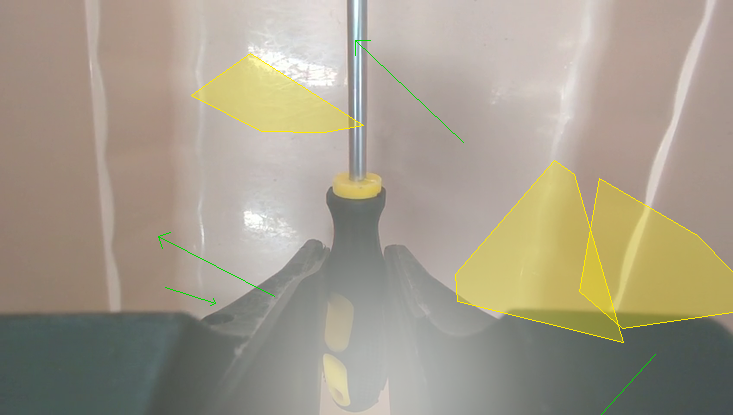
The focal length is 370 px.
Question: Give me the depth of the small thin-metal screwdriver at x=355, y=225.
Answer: 121 mm

